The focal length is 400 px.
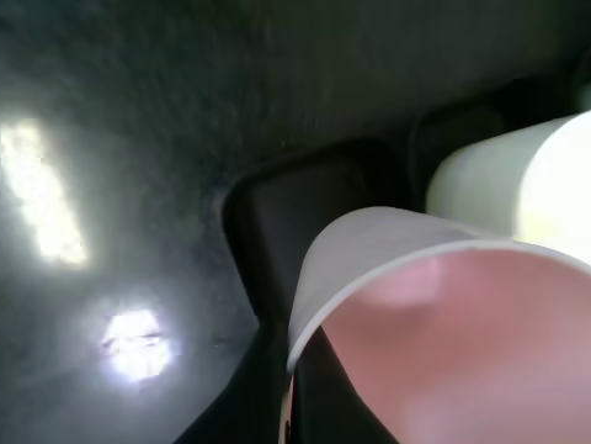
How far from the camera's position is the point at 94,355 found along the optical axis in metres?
0.196

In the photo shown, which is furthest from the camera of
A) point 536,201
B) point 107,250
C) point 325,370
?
point 107,250

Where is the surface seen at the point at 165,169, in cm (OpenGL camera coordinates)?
(-6.6, 2.6, -19.8)

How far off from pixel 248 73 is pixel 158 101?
4.8 cm

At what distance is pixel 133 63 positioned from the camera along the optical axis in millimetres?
190

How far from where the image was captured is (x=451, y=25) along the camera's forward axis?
230 millimetres

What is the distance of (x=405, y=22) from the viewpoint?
22.3 cm

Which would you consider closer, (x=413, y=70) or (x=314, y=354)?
(x=314, y=354)

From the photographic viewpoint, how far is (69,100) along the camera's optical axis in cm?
18.5

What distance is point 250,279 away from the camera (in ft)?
0.704

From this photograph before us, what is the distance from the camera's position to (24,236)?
0.605 ft

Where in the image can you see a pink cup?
(462, 333)

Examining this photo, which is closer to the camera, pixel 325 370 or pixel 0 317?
pixel 325 370

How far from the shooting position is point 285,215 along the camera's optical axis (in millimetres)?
216

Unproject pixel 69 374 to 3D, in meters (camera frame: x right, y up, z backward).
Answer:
(-0.115, -0.077, -0.193)

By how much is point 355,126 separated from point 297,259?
79mm

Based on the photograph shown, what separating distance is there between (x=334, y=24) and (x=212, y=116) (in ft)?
0.270

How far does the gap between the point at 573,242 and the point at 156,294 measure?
0.185 meters
